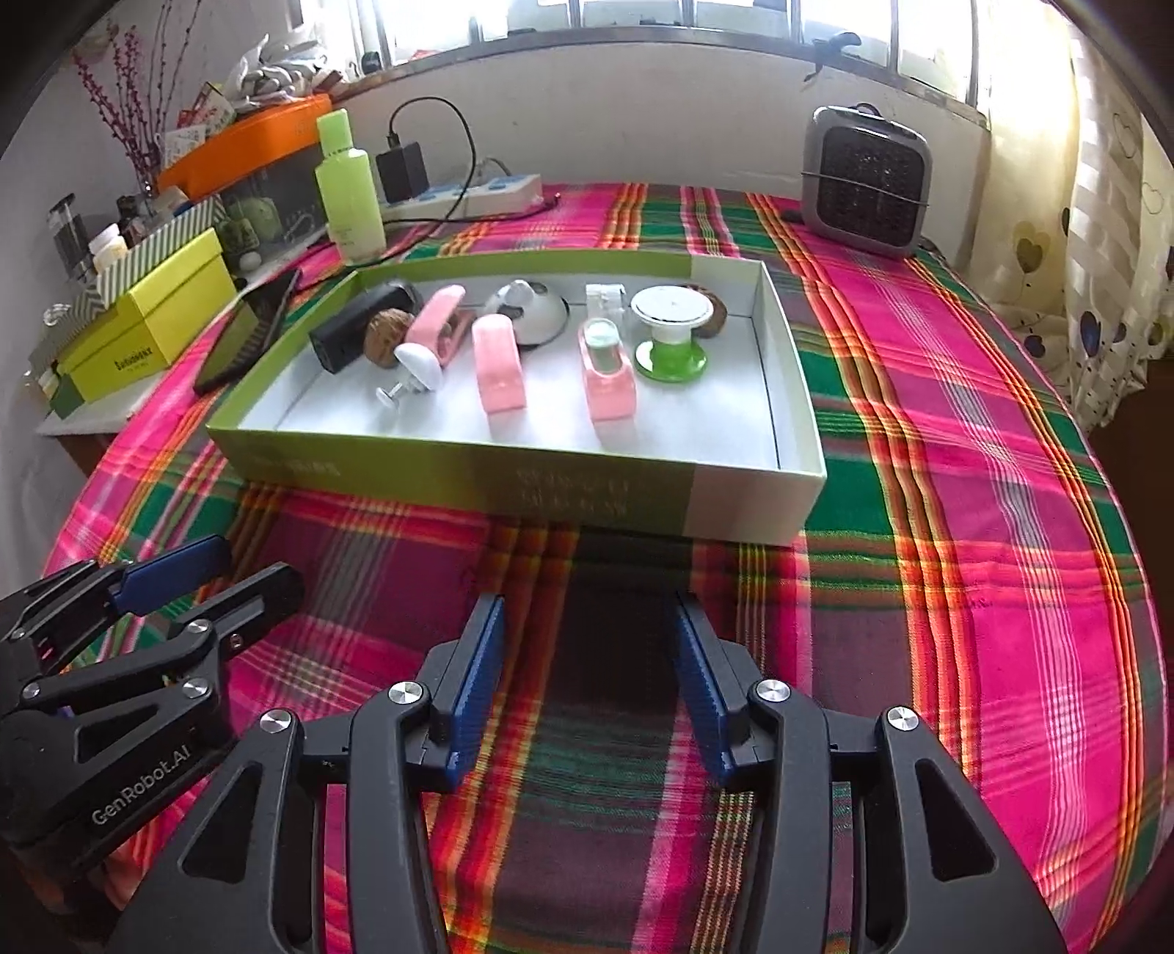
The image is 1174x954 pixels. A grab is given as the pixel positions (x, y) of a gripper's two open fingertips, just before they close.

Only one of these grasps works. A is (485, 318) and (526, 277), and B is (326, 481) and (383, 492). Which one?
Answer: A

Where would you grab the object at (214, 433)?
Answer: [[734, 414], [825, 426]]

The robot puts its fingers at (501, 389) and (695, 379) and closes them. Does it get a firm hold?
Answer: No

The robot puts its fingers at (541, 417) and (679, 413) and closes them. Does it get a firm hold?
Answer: Yes

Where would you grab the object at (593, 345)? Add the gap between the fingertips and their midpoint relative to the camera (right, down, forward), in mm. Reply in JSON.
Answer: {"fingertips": [[569, 402], [648, 397]], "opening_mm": 32, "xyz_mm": [10, -37, 179]}

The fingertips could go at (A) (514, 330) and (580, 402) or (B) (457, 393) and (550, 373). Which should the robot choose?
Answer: B

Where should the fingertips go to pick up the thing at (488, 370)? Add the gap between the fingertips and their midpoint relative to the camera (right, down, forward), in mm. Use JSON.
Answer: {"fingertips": [[459, 389], [547, 371]], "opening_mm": 40, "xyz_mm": [-35, -49, 191]}

